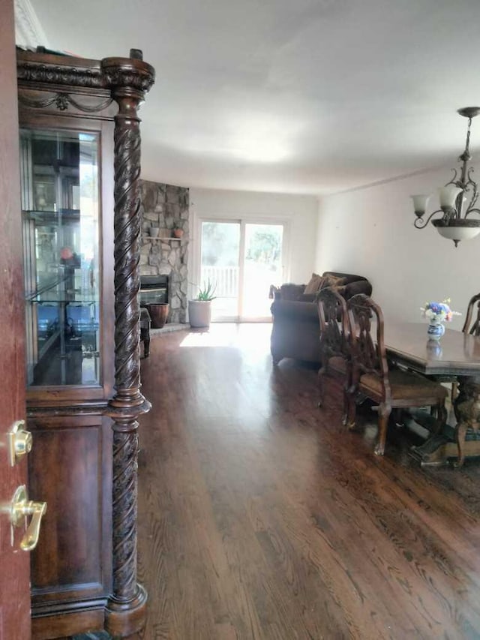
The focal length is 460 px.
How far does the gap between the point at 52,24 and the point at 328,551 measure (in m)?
2.82

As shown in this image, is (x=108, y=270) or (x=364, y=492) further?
(x=364, y=492)

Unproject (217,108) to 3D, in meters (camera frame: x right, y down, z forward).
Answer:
(-0.17, -1.53, 3.34)

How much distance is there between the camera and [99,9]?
2006mm

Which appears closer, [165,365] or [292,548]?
[292,548]

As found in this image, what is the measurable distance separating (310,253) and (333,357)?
16.8ft

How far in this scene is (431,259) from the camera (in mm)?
5305

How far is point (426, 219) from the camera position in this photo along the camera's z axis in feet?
18.1

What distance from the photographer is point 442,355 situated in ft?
9.66

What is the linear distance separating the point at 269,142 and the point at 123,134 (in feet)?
10.4

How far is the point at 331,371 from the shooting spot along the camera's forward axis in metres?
4.73

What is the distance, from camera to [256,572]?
2008mm

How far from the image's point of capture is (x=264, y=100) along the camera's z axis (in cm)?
310

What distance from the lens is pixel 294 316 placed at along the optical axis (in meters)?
5.40

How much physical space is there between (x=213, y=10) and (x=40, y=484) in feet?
6.47

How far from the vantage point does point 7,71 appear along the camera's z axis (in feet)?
2.47

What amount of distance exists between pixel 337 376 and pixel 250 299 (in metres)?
3.75

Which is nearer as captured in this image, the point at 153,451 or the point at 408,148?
the point at 153,451

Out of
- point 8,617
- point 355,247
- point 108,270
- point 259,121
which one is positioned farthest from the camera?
point 355,247

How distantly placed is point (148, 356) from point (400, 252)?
3.49m

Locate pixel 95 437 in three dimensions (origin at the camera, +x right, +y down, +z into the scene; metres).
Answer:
(-0.49, 0.40, 1.58)

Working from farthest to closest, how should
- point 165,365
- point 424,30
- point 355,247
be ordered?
point 355,247
point 165,365
point 424,30

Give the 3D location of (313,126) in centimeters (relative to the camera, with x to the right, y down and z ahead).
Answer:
(59, -155, 370)
